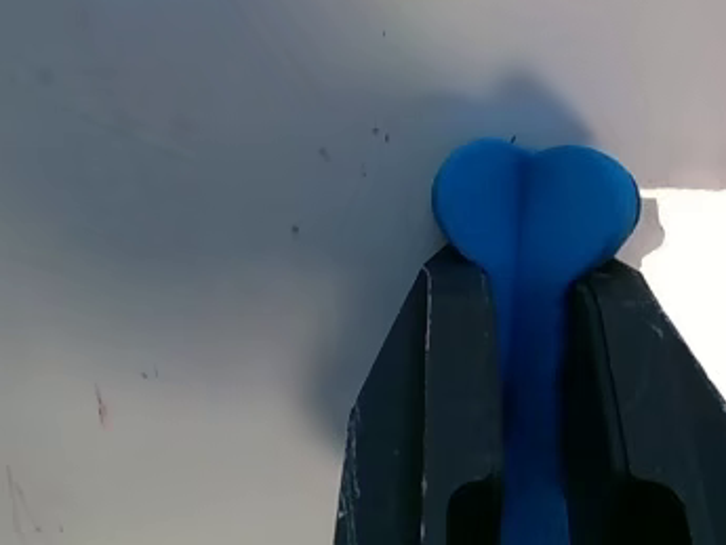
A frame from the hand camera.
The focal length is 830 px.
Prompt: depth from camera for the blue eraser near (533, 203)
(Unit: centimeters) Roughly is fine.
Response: Roughly 11 centimeters from the viewpoint.

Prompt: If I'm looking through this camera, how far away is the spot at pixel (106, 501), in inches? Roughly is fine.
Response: 6 inches.

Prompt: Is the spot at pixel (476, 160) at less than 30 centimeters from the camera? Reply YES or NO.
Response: YES

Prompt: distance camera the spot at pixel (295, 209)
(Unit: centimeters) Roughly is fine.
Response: Approximately 13 centimeters.

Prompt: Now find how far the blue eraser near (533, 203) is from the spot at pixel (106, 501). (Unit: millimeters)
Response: Around 90 millimeters.

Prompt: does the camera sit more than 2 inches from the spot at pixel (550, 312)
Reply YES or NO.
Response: YES

